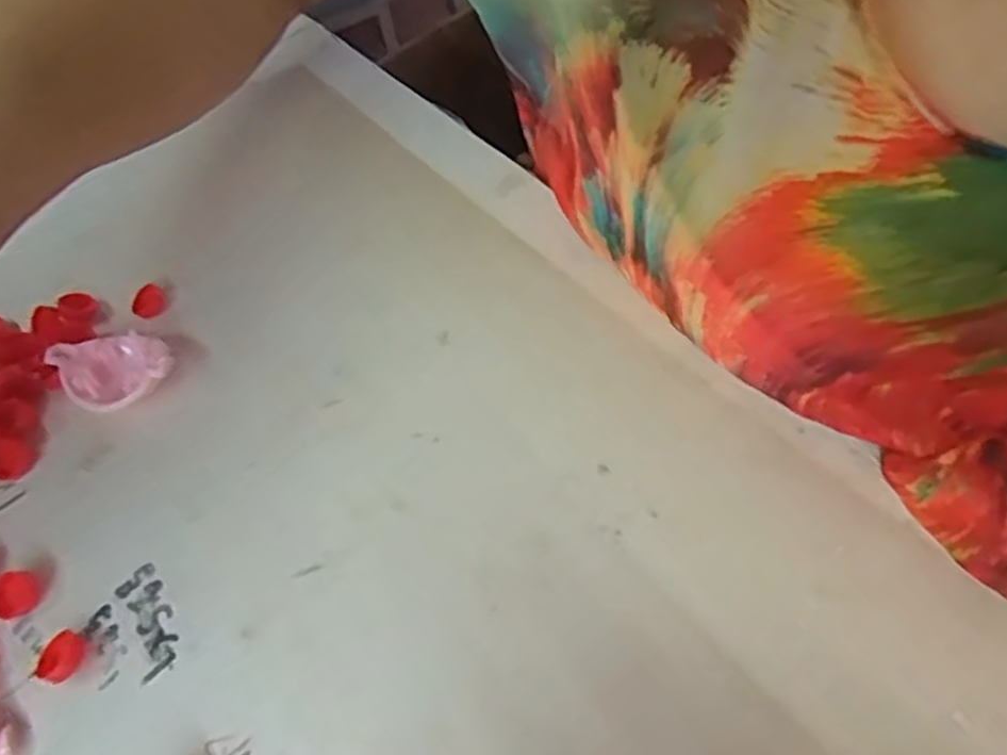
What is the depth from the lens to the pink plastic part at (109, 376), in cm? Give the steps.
Edges: (59, 381), (174, 360)
Real span across the view ≈ 3.8 cm
Span in pixels = sqrt((174 - 59)^2 + (381 - 360)^2) = 117 px
Focal length ≈ 810 px
Distance from the camera = focal length * real span / span in pixels = 810 * 3.8 / 117 = 26.3 cm
